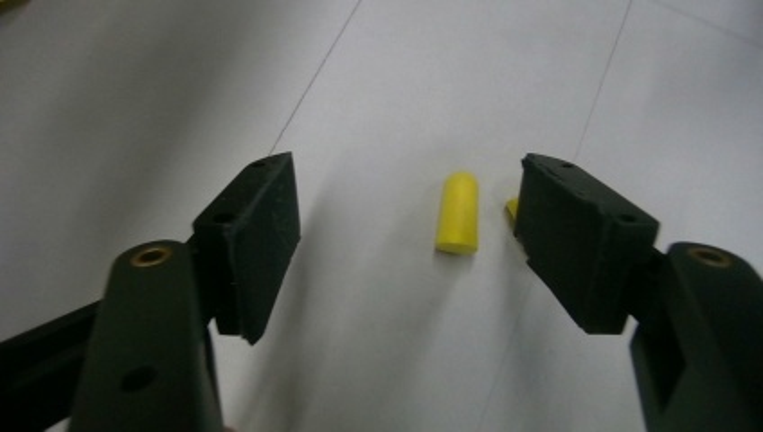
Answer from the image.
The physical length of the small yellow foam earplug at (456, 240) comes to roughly 2.3 cm.
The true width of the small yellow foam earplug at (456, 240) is 1.1 cm.
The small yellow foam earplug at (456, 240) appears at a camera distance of 11.0 cm.
